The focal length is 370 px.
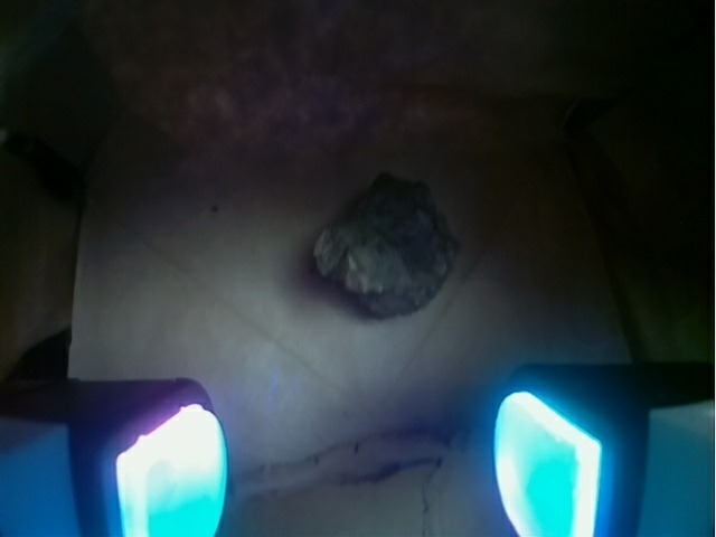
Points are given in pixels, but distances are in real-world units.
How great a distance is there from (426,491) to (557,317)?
0.07 metres

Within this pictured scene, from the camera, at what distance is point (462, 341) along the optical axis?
0.384 feet

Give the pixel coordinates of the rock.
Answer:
(387, 258)

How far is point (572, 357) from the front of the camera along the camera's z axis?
0.12 meters

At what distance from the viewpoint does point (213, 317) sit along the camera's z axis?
0.346 feet

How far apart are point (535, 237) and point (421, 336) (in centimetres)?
5.3

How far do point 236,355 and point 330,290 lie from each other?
1.31 inches

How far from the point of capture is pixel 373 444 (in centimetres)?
10.6

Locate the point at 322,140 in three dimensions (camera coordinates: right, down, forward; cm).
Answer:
(-0.6, -4.3, 11.8)

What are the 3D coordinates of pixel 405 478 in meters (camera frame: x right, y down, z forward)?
(0.019, 0.060, 0.105)

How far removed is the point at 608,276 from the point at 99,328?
15.8 centimetres

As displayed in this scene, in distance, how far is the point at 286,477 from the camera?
10.0 centimetres

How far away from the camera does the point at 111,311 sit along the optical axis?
101 millimetres

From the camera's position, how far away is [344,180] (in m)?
0.12

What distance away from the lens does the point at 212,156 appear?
115mm
